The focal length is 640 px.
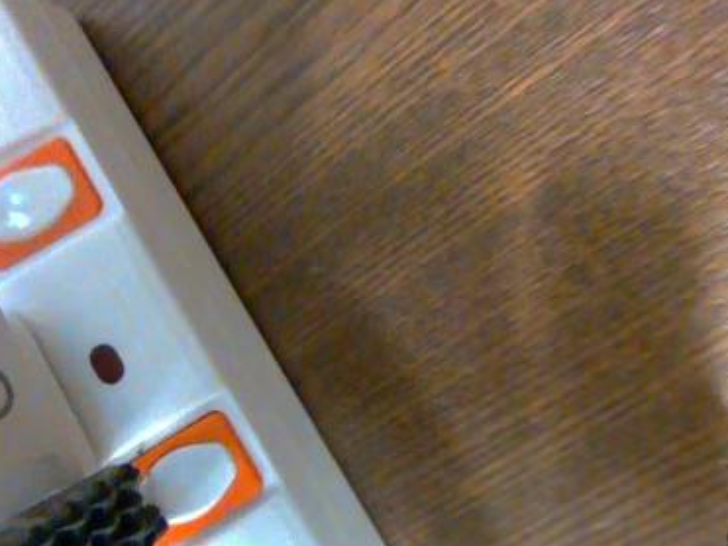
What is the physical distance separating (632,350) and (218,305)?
0.240ft

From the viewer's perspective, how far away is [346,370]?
0.124m

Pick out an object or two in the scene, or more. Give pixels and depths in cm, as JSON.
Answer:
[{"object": "strip", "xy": [256, 346], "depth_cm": 12.1}, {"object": "orange-red switch", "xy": [195, 472], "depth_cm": 10.9}]

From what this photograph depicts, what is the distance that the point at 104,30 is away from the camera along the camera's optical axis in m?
0.140

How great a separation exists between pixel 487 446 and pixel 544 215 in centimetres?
4.3

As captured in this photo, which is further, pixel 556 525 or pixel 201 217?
pixel 201 217

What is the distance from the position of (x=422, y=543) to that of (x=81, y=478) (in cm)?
6.0

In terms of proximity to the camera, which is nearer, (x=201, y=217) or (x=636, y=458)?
(x=636, y=458)

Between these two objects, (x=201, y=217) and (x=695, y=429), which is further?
(x=201, y=217)

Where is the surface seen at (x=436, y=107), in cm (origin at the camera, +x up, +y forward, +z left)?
(3.0, 11.3, -1.3)

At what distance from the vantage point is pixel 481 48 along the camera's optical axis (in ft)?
0.358

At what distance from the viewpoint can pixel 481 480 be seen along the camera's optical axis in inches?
4.51

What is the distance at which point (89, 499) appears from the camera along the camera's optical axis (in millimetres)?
86

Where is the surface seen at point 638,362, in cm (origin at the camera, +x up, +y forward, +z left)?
(-1.5, 10.2, -4.6)

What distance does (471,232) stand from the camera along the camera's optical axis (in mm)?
112

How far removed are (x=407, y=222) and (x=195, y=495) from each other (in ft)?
0.191

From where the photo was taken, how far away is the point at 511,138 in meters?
0.108

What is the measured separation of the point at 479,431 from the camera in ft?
0.374
